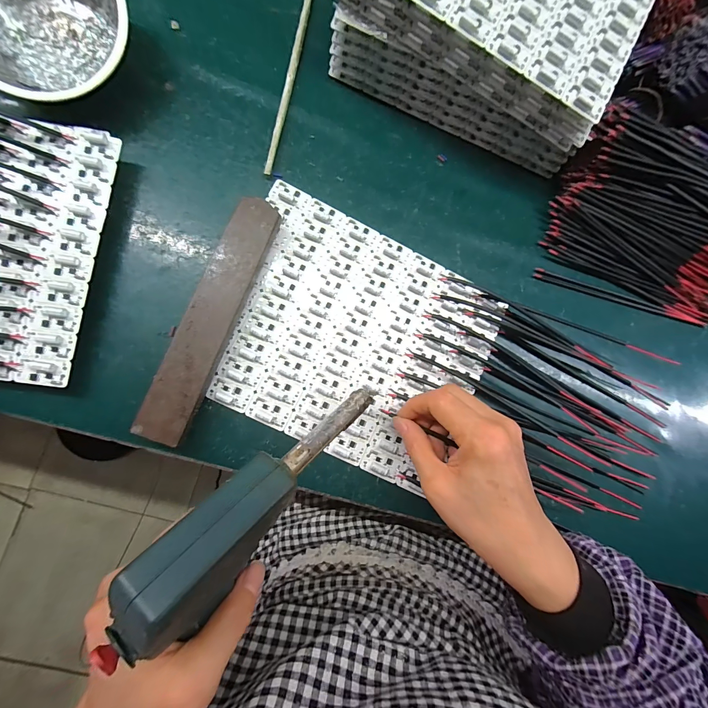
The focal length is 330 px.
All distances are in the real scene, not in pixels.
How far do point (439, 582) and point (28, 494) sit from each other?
40.03 inches

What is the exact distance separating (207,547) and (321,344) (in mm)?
174

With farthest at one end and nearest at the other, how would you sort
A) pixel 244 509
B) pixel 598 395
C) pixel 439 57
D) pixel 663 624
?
1. pixel 598 395
2. pixel 439 57
3. pixel 663 624
4. pixel 244 509

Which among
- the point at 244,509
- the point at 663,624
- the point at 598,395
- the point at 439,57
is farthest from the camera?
the point at 598,395

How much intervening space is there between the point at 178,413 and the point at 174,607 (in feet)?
0.46

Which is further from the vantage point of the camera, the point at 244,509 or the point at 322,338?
the point at 322,338

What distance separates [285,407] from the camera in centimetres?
27.3

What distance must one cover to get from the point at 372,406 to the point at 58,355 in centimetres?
24.0

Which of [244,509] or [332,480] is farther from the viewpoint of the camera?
[332,480]

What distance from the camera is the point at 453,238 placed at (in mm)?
315

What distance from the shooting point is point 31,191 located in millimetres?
244

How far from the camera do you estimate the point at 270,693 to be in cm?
18.7

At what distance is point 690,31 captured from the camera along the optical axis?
283 millimetres

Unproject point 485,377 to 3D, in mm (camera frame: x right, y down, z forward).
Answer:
(122, 21, 302)

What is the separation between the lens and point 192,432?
10.28 inches

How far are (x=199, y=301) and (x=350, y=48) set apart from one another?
0.26m

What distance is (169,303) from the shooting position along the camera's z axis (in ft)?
0.89

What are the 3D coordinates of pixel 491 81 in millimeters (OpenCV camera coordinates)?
(113, -223, 266)

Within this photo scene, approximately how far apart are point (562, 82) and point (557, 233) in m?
0.12

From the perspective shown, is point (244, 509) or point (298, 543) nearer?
point (244, 509)

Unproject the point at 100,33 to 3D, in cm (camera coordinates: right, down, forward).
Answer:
(-21.3, -26.9, 27.4)

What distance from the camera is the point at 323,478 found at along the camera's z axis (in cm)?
27.1

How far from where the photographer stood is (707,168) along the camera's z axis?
0.984 ft
